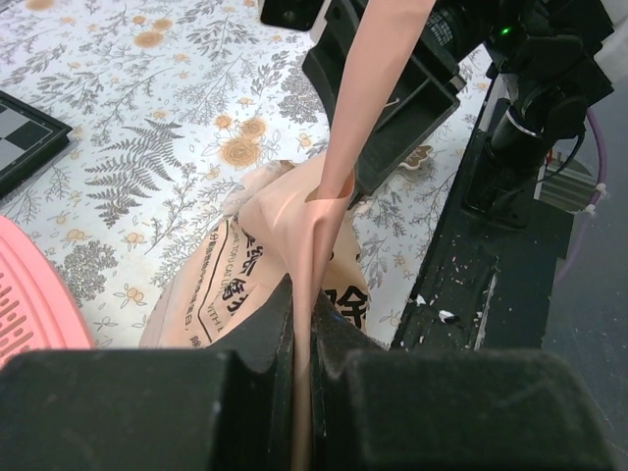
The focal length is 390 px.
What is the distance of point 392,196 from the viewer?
0.422 metres

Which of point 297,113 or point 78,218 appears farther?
point 297,113

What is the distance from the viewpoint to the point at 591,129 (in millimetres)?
490

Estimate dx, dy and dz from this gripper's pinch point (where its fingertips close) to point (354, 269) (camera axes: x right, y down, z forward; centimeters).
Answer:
(2.0, -0.6, 0.3)

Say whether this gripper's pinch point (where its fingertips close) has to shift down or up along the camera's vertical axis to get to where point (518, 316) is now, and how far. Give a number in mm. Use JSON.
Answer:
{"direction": "down", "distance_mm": 54}

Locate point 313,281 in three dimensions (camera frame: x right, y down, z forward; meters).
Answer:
(0.002, 0.011, 0.097)

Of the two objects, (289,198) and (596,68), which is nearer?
(289,198)

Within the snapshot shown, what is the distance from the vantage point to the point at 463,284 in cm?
37.4

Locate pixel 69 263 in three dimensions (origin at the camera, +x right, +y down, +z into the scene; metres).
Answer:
(-0.228, 0.023, 0.366)

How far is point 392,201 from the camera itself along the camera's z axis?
1.375ft

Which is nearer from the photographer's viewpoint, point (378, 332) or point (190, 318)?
point (190, 318)

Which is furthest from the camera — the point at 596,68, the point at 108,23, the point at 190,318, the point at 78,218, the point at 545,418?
the point at 108,23

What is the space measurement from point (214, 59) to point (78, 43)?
7.87 inches

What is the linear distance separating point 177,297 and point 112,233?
0.235m

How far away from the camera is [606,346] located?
34.5cm

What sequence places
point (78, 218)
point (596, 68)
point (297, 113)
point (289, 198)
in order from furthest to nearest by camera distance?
point (297, 113) → point (78, 218) → point (596, 68) → point (289, 198)

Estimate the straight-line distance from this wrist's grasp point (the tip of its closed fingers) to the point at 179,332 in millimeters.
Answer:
69

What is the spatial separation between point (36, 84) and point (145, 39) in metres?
0.159

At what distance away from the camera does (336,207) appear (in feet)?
0.304

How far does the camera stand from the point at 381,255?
38.4 cm

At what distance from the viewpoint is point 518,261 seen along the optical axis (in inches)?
15.23

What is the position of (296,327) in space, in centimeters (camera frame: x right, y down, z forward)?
(-0.2, 2.2, 9.6)

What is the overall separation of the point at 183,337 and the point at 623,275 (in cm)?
43.1

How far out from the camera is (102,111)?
1.554 feet

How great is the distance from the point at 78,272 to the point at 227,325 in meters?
0.276

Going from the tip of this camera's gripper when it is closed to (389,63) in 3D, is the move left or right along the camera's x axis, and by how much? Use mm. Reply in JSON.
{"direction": "right", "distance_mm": 19}
